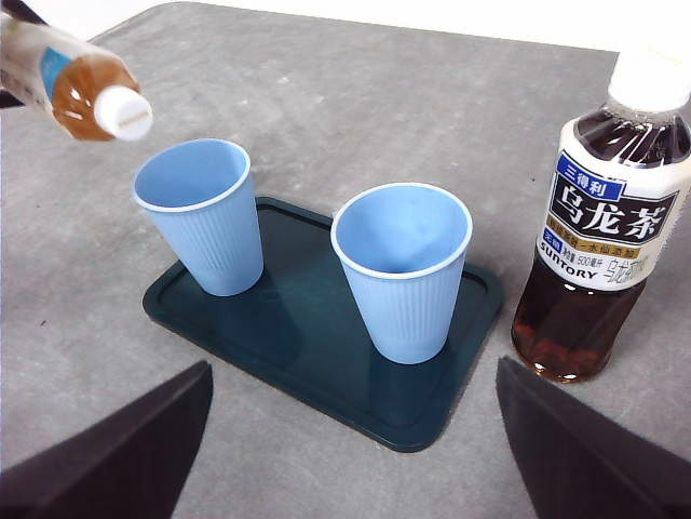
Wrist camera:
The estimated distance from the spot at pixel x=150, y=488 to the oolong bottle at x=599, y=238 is 8 in.
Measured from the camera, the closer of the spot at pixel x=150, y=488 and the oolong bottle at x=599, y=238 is the spot at pixel x=150, y=488.
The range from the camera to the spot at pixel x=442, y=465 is 12 in.
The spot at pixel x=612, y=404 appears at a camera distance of 12 in.
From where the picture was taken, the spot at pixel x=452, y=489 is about 11 in away.
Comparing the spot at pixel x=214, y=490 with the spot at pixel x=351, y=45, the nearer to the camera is the spot at pixel x=214, y=490.
